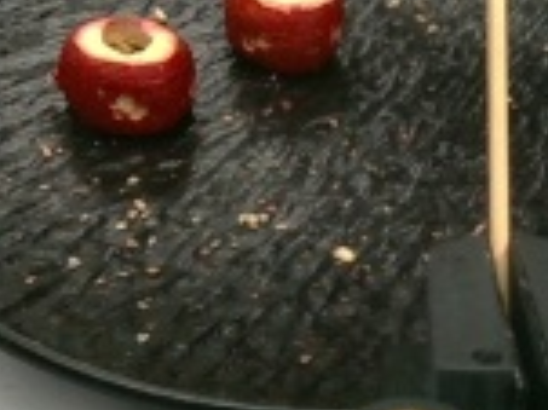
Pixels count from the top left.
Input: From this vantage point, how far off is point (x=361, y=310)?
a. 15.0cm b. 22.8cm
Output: a
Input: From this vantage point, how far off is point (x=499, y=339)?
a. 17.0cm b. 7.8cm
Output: b
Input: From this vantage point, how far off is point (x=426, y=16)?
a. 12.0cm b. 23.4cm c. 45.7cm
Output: b
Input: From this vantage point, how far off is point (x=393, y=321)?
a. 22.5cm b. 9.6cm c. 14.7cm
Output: c
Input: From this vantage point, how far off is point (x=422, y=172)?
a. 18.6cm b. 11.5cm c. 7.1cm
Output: a
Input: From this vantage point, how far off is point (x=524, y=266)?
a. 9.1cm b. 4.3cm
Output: a
